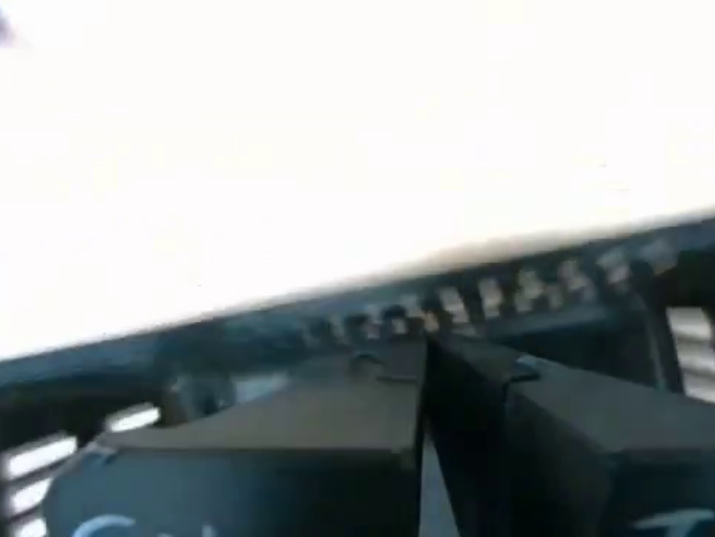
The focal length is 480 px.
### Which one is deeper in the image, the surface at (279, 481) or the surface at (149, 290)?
The surface at (149, 290).

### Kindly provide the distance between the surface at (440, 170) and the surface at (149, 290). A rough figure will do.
About 95 mm.

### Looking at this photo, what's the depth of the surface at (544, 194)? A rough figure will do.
About 140 mm.

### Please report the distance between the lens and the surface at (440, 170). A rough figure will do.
About 143 mm.

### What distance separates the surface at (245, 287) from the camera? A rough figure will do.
About 146 mm.

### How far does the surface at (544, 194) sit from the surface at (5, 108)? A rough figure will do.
About 171 mm.

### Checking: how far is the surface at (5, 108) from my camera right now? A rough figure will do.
About 157 mm.

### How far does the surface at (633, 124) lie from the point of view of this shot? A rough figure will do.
About 139 mm.

